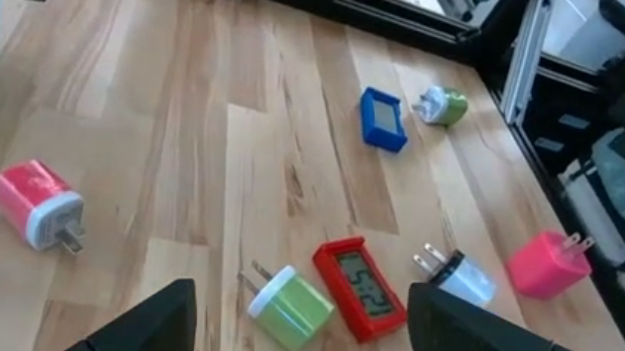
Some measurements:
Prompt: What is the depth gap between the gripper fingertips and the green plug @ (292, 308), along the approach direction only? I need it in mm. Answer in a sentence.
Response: The fingertips would draw level with the green plug @ (292, 308) after a forward move of 121 mm.

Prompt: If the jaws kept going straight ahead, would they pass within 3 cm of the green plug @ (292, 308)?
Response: No.

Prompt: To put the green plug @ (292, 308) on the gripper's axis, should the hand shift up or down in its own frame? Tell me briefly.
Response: It's down.

